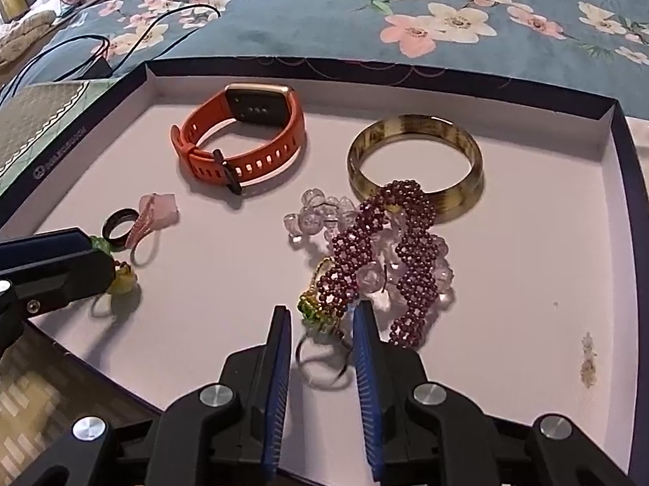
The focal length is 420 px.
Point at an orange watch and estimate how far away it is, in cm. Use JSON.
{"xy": [247, 103], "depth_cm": 21.9}
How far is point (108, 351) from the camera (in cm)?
14.6
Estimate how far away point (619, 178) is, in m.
0.15
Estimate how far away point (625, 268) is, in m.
0.12
